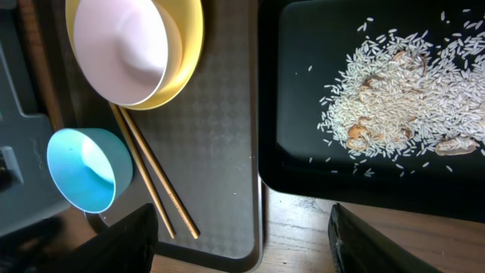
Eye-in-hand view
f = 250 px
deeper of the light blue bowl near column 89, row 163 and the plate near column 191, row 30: light blue bowl
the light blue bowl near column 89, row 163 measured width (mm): 117
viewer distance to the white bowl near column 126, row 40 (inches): 11
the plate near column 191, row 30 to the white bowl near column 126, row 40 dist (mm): 93
